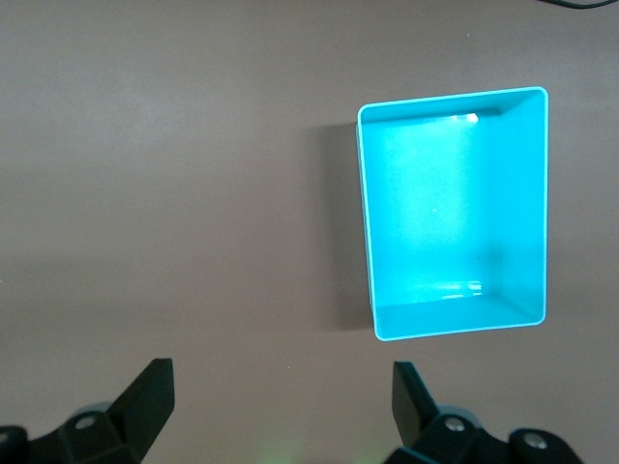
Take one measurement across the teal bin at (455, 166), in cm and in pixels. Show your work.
True size ≈ 32.7 cm
Edge pixels: (450, 95), (469, 330)
Apparent size = √((469 - 450)² + (330 - 95)²) = 236 px
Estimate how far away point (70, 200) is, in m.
0.59
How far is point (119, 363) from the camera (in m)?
0.64
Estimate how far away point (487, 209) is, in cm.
60.0
